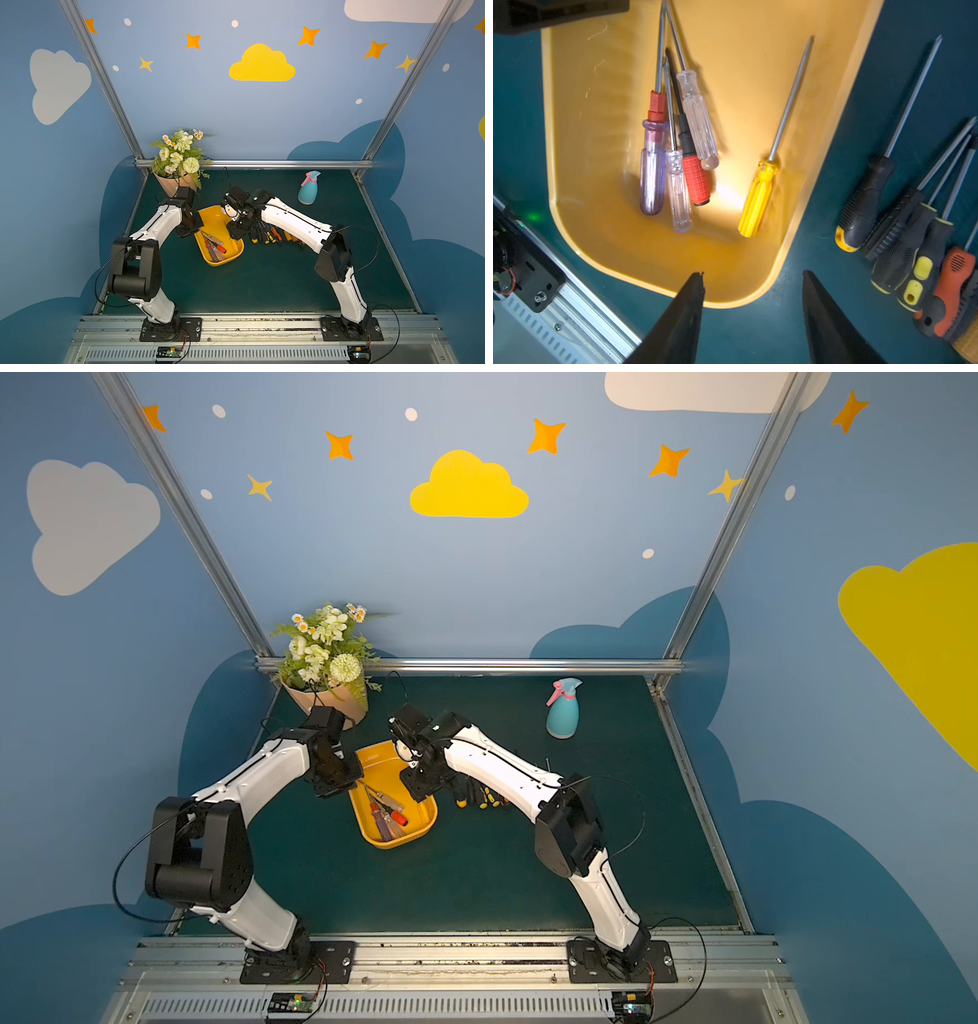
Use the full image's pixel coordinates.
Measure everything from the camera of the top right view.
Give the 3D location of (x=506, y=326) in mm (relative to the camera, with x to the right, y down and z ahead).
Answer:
(-343, 203, 333)

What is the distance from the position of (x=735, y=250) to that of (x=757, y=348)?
137 mm

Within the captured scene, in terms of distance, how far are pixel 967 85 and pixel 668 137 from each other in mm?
261

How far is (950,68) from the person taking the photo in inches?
6.18

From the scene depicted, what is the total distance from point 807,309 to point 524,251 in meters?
0.36

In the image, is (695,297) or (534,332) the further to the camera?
(534,332)

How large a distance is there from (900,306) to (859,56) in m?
0.24

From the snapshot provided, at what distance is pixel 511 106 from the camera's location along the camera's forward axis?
253 mm

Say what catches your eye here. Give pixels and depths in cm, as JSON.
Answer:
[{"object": "yellow plastic handle", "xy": [758, 201], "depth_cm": 18.4}]

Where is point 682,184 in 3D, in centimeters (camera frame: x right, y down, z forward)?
(-5.0, 0.2, 19.8)

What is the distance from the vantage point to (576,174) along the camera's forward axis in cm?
16.4

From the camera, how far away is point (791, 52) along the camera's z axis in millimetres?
163

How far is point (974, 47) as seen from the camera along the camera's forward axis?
0.497ft

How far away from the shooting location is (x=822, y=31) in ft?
0.49

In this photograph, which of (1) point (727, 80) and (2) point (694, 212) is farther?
(2) point (694, 212)

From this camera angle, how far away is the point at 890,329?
21.2 centimetres

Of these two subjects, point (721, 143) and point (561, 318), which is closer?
point (721, 143)

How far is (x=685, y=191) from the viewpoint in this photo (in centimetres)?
20.1
